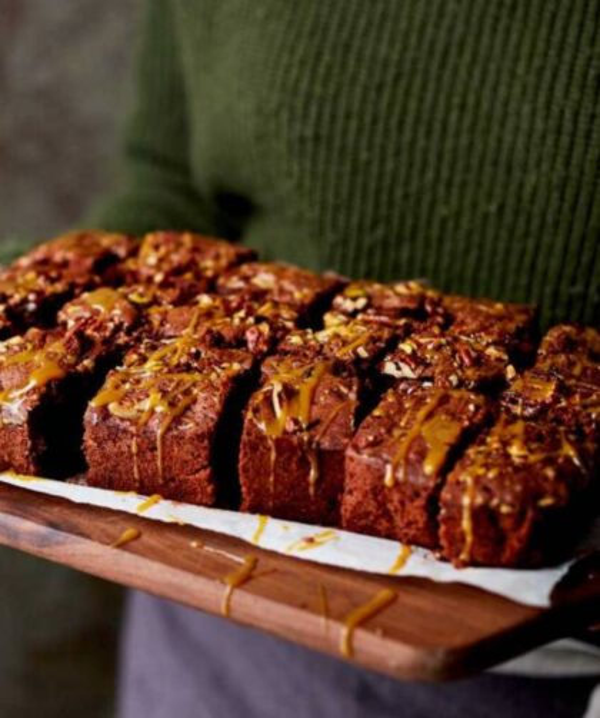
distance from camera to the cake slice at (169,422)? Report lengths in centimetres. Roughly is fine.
62 centimetres

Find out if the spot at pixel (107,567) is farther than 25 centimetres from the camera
Yes

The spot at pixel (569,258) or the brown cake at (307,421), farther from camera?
The spot at pixel (569,258)

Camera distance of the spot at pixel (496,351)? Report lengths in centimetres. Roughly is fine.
65 centimetres

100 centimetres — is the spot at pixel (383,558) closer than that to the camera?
Yes

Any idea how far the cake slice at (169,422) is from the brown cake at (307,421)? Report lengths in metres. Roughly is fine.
0.05 metres

